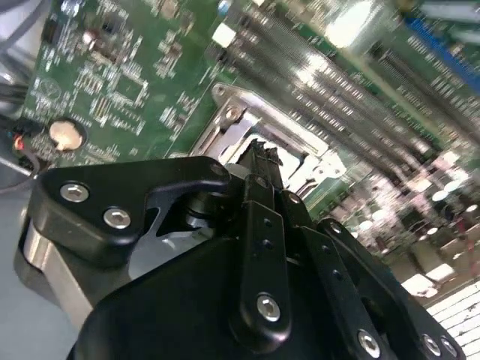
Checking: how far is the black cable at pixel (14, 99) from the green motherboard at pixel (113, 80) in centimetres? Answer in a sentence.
Measured point to point, the black cable at pixel (14, 99) and the green motherboard at pixel (113, 80) are 7.6 centimeters apart.
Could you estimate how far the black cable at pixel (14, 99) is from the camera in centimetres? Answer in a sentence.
From the viewpoint of this photo, the black cable at pixel (14, 99) is 19.2 centimeters away.
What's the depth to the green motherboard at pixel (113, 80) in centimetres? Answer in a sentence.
The distance from the camera to the green motherboard at pixel (113, 80) is 17.3 centimeters.
